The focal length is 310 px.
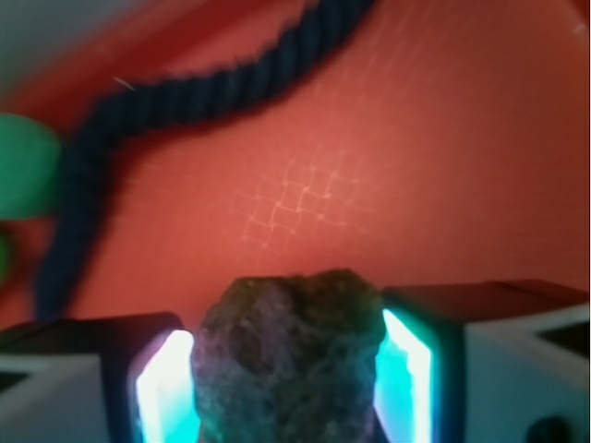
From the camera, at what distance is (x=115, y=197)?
11.9 cm

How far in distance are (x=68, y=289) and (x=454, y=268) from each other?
0.149 metres

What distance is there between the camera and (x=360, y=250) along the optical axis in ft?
0.360

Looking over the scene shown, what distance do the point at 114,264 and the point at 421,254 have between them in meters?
0.117

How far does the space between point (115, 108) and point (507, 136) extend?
0.484ft

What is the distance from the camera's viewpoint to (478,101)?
0.349 feet

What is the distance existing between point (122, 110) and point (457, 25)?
132 millimetres

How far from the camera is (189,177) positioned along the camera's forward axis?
4.61 inches

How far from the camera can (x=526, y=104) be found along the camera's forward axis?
10.4 centimetres

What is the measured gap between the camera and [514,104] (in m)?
0.104

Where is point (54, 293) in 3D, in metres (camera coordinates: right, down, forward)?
(-0.092, 0.027, 0.117)

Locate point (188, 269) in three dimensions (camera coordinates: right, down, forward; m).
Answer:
(-0.035, 0.017, 0.116)

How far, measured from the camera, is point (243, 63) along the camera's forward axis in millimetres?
113

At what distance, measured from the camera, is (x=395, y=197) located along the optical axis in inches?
4.31

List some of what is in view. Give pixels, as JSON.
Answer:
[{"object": "rock", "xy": [291, 365]}]
